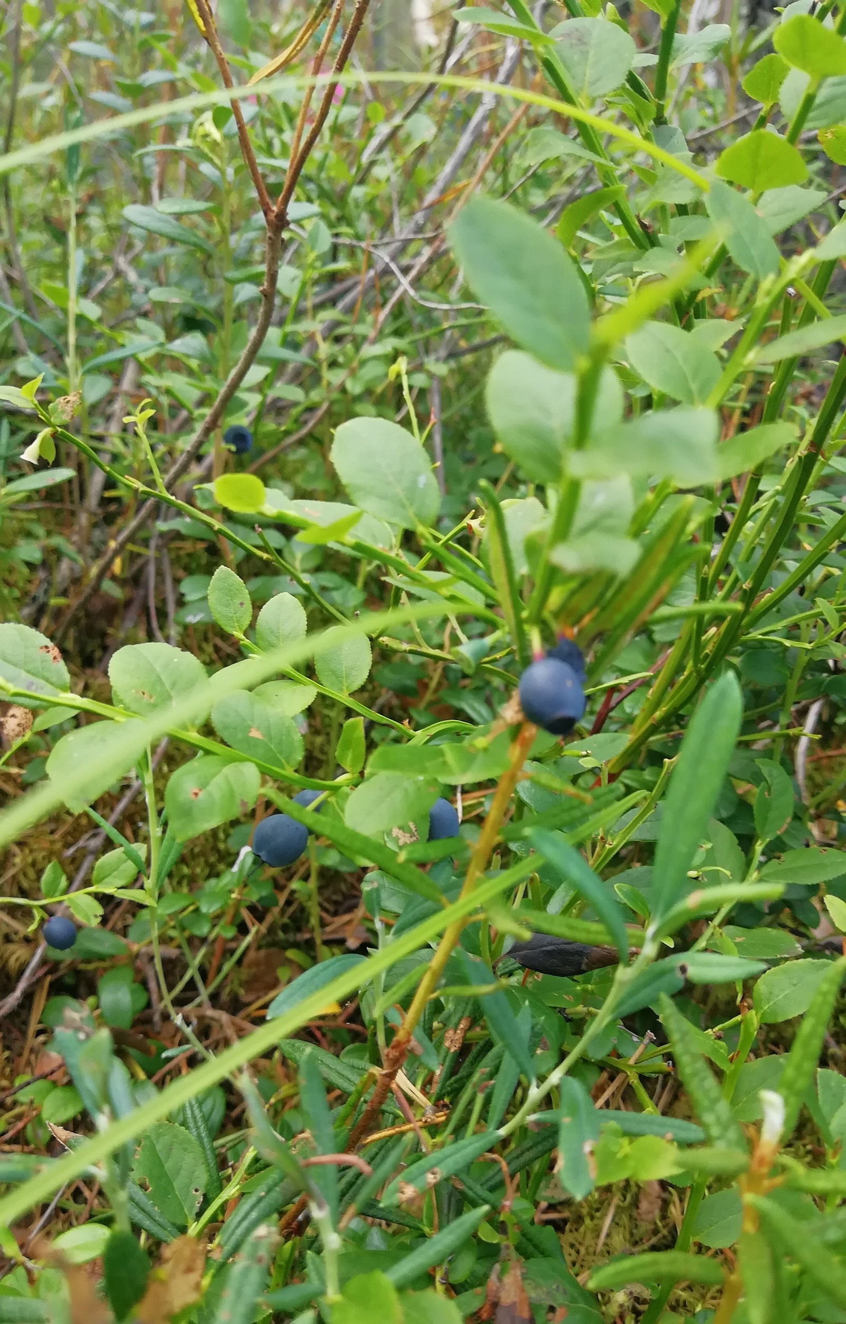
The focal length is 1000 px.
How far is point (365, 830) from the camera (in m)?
0.12
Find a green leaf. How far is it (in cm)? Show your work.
Location: (695, 788)
Edges: (655, 917), (729, 671)
Size in pixels = √((729 - 655)² + (917 - 671)²) = 257 px
Real size ≈ 3.0 cm
Distance from the camera = focal length × real size / size in pixels = 1000 × 3.0 / 257 = 11.7 cm
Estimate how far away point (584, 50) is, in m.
0.17
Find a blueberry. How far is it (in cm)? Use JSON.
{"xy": [552, 695], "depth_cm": 10.3}
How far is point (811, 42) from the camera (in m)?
0.13
